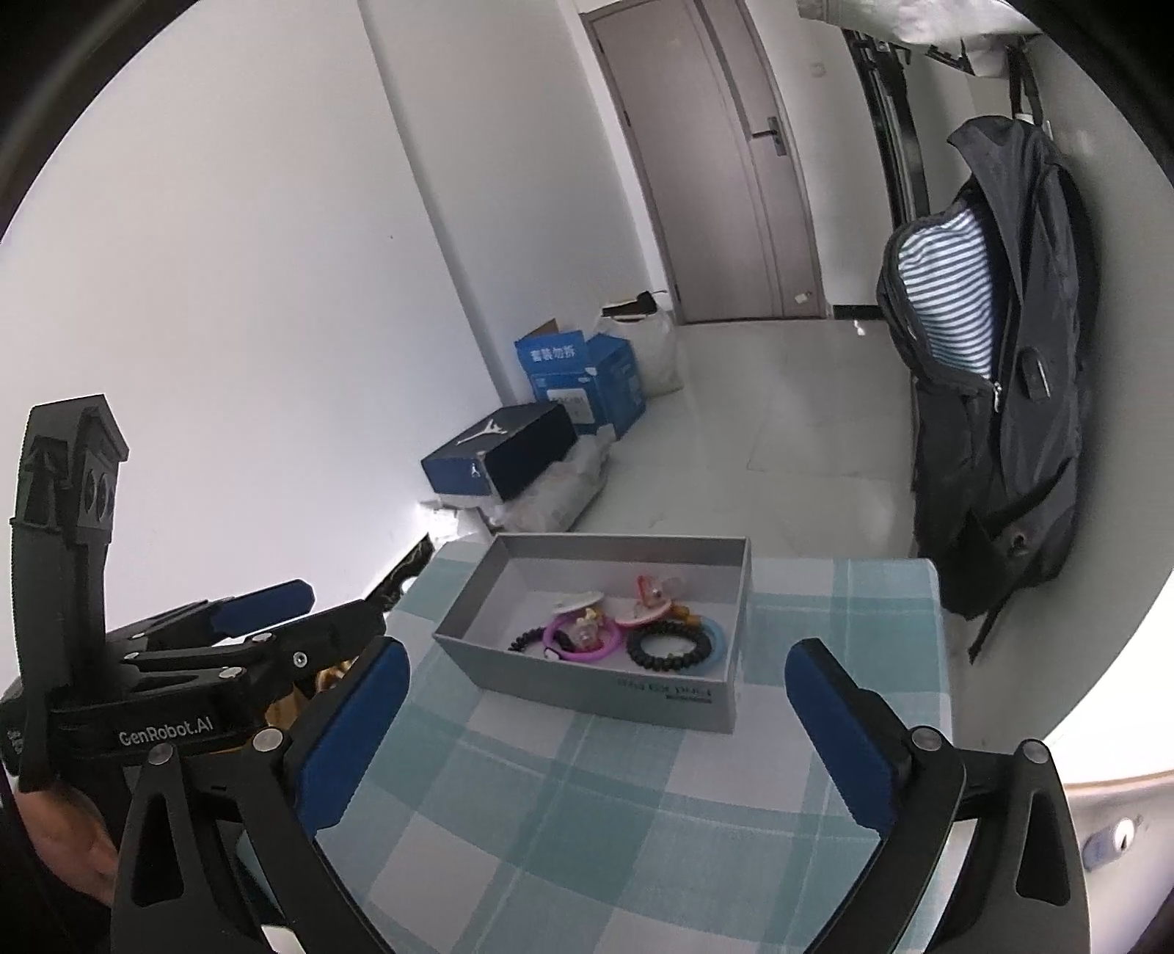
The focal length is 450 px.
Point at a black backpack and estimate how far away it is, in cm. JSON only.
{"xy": [976, 525], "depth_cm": 29.0}
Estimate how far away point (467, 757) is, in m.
0.252
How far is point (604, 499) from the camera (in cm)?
120.4
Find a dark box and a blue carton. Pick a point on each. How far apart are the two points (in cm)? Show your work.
Dark box: pixel (511, 445), depth ≈ 105.8 cm
Blue carton: pixel (588, 376), depth ≈ 132.3 cm
Offset in the image plane ≈ 30.6 cm
Depth offset = 132.3 - 105.8 = 26.5 cm
Distance = √(offset in the image plane² + depth offset²) = √(30.6² + 26.5²) = 40.5 cm
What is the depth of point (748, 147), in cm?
156.5
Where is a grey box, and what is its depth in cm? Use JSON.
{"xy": [523, 574], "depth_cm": 34.5}
